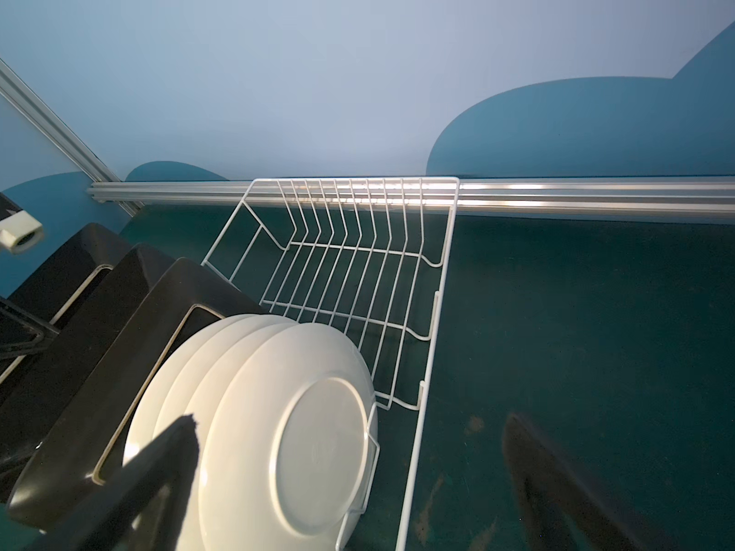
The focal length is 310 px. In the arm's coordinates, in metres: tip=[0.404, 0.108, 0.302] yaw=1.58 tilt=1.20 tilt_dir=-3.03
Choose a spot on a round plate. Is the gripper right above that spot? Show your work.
Round plate: at (284, 456)
Spot straight below the gripper: (417, 502)
Gap right in the picture ≈ -0.086 m
Gap up in the picture ≈ 0.020 m
Picture right, in the arm's axes = (cos(yaw), sin(yaw)) = (cos(1.58), sin(1.58)) = (-0.009, 1.000)
Picture up, in the arm's axes = (-sin(yaw), cos(yaw)) = (-1.000, -0.009)
Move = gap right · picture right + gap up · picture up = -0.086 · (-0.009, 1.000) + 0.020 · (-1.000, -0.009) = (-0.019, -0.086) m
Target = tip + move = (0.404, 0.108) + (-0.019, -0.086) = (0.385, 0.022) m
Length of the move = √((-0.019)² + (-0.086)²) = 0.088 m
Lined up (within 0.02 m)? 0.088 ≥ 0.02, so no
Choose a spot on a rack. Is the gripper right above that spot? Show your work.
Rack: at (336, 247)
Spot straight below the gripper: (417, 502)
Gap right in the picture ≈ -0.078 m
Gap up in the picture ≈ 0.320 m
Picture right, in the arm's axes = (cos(yaw), sin(yaw)) = (cos(1.58), sin(1.58)) = (-0.009, 1.000)
Picture up, in the arm's axes = (-sin(yaw), cos(yaw)) = (-1.000, -0.009)
Move = gap right · picture right + gap up · picture up = -0.078 · (-0.009, 1.000) + 0.320 · (-1.000, -0.009) = (-0.319, -0.081) m
Target = tip + move = (0.404, 0.108) + (-0.319, -0.081) = (0.085, 0.027) m
Length of the move = √((-0.319)² + (-0.081)²) = 0.329 m
Lined up (within 0.02 m)? 0.329 ≥ 0.02, so no
